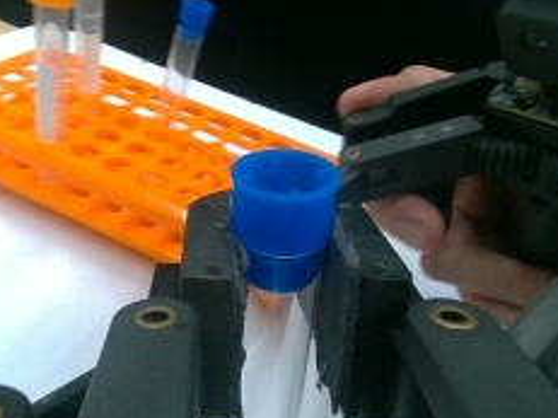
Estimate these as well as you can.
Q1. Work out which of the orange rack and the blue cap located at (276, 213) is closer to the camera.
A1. Looks like the blue cap.

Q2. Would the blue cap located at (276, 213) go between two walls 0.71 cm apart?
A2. no

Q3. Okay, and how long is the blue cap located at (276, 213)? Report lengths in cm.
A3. It measures roughly 2.7 cm.

